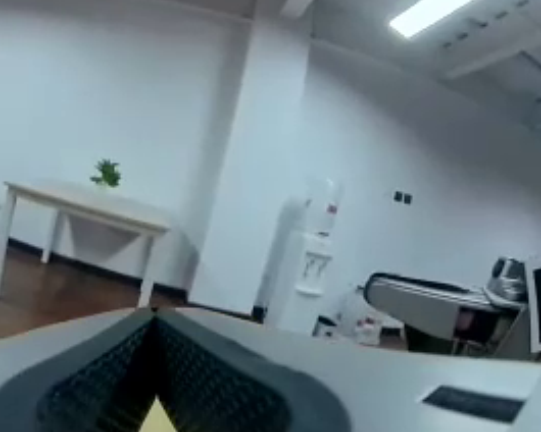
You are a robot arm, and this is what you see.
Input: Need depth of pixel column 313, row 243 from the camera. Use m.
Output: 2.422
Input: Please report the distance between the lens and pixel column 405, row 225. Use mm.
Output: 3165
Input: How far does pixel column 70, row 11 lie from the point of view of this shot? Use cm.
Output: 194.6
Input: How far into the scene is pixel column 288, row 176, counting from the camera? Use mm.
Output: 2736
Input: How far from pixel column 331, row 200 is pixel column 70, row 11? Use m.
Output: 2.820
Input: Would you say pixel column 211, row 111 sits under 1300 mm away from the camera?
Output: No
